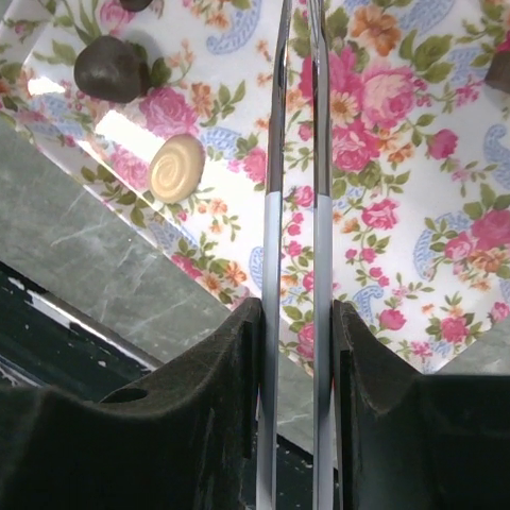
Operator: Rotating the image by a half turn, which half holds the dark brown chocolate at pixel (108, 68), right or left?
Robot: right
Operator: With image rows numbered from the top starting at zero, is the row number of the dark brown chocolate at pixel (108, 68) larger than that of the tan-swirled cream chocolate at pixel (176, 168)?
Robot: no
